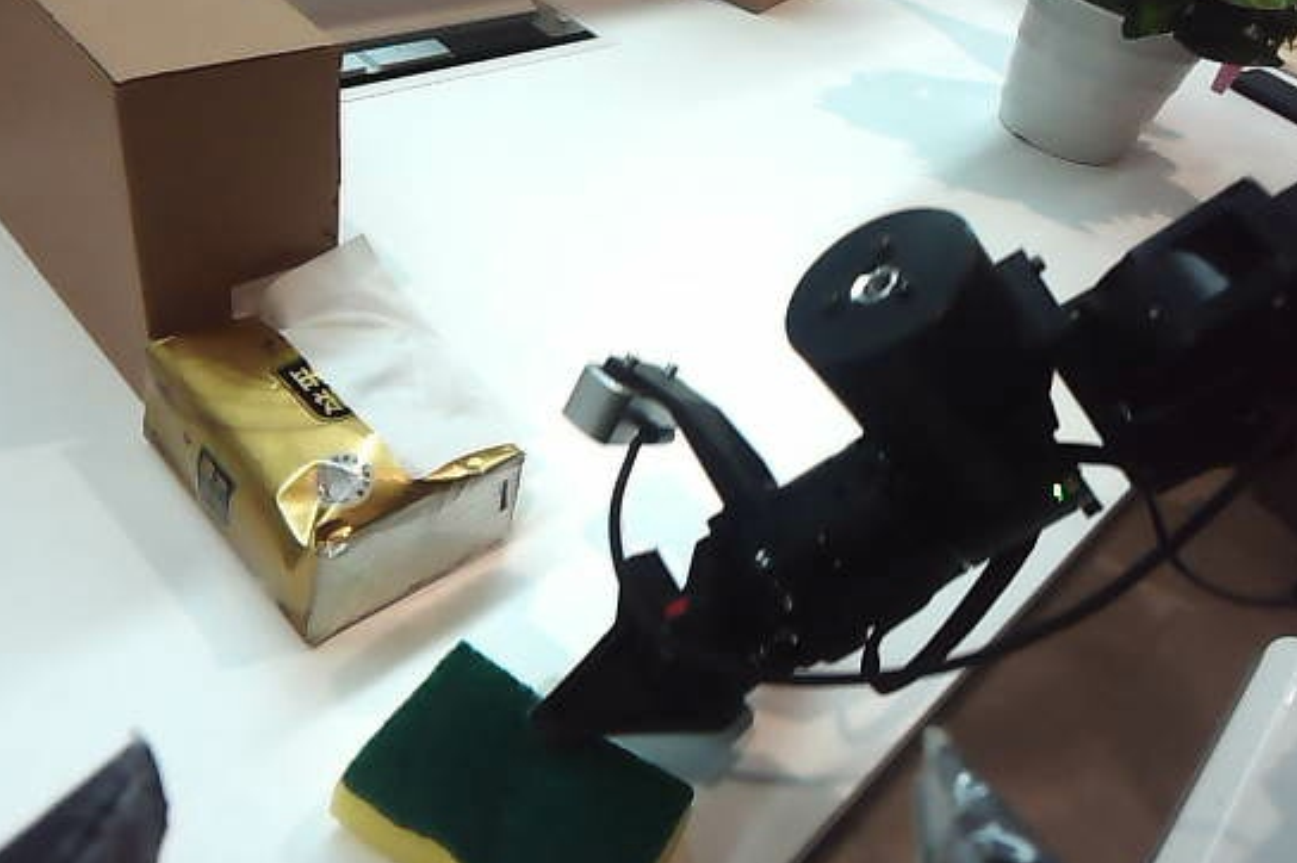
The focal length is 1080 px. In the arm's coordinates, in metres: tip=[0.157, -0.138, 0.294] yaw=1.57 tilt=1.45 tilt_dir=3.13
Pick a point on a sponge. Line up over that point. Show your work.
Sponge: pixel (509, 811)
Spot straight below the gripper: below the picture
Error right in the picture ~ 0.000 m
Error up in the picture ~ 0.148 m
Picture right, in the arm's axes = (cos(yaw), sin(yaw)) = (cos(1.57), sin(1.57)) = (0.001, 1.000)
Picture up, in the arm's axes = (-sin(yaw), cos(yaw)) = (-1.000, 0.001)
Move = error right * picture right + error up * picture up = 0.000 * (0.001, 1.000) + 0.148 * (-1.000, 0.001) = (-0.148, 0.000) m
Target = tip + move = (0.157, -0.138) + (-0.148, 0.000) = (0.009, -0.138) m
Length of the move = sqrt((-0.148)**2 + 0.000**2) = 0.148 m
Lined up to begin with (within 0.02 m)? 0.148 >= 0.02, so no
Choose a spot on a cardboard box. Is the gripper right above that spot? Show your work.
Cardboard box: pixel (110, 84)
Spot straight below the gripper: below the picture
Error right in the picture ~ -0.174 m
Error up in the picture ~ 0.314 m
Picture right, in the arm's axes = (cos(yaw), sin(yaw)) = (cos(1.57), sin(1.57)) = (0.001, 1.000)
Picture up, in the arm's axes = (-sin(yaw), cos(yaw)) = (-1.000, 0.001)
Move = error right * picture right + error up * picture up = -0.174 * (0.001, 1.000) + 0.314 * (-1.000, 0.001) = (-0.314, -0.174) m
Target = tip + move = (0.157, -0.138) + (-0.314, -0.174) = (-0.157, -0.312) m
Length of the move = sqrt((-0.314)**2 + (-0.174)**2) = 0.359 m
Lined up (within 0.02 m)? 0.359 >= 0.02, so no
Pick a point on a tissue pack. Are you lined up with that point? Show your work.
Tissue pack: pixel (325, 494)
Spot straight below the gripper: below the picture
Error right in the picture ~ -0.084 m
Error up in the picture ~ 0.244 m
Picture right, in the arm's axes = (cos(yaw), sin(yaw)) = (cos(1.57), sin(1.57)) = (0.001, 1.000)
Picture up, in the arm's axes = (-sin(yaw), cos(yaw)) = (-1.000, 0.001)
Move = error right * picture right + error up * picture up = -0.084 * (0.001, 1.000) + 0.244 * (-1.000, 0.001) = (-0.244, -0.084) m
Target = tip + move = (0.157, -0.138) + (-0.244, -0.084) = (-0.087, -0.222) m
Length of the move = sqrt((-0.244)**2 + (-0.084)**2) = 0.258 m
Lined up (within 0.02 m)? 0.258 >= 0.02, so no
